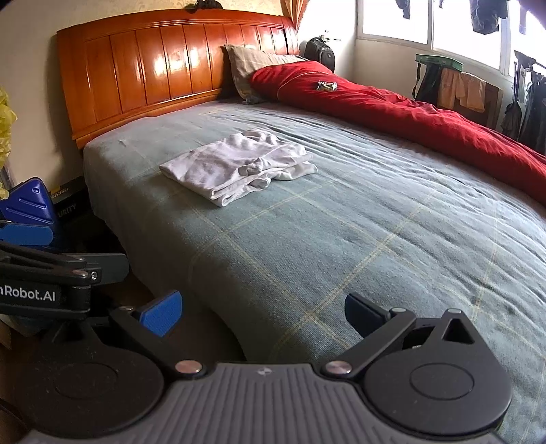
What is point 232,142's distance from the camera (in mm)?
543

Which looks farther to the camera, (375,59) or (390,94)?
(375,59)

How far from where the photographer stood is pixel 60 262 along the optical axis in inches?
3.28

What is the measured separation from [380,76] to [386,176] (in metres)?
2.427

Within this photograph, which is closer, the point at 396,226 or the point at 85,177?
the point at 396,226

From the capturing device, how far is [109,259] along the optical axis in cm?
12.9

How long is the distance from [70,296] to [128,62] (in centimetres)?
120.9

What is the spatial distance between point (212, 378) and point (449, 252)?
0.378 meters

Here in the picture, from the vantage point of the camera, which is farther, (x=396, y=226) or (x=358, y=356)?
(x=396, y=226)

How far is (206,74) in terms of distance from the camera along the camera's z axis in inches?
44.54

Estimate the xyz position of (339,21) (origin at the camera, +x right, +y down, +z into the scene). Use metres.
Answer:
(0.752, -2.122, 1.783)

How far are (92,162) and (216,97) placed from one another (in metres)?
0.805

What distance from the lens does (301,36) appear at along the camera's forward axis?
156.7 cm

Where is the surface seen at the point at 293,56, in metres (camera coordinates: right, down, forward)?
(0.198, -1.201, 1.408)

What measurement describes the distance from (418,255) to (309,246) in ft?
0.508

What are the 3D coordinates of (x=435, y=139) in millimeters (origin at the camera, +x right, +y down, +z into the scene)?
(555, -304, 641)

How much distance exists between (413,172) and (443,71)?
161.8 centimetres

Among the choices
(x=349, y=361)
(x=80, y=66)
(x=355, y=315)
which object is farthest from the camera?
(x=80, y=66)

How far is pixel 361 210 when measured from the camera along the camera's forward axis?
381mm

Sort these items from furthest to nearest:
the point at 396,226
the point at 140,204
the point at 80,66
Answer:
the point at 80,66 → the point at 140,204 → the point at 396,226

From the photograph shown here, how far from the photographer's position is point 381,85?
2140mm

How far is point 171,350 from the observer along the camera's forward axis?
0.065m

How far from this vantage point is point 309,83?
38.45 inches
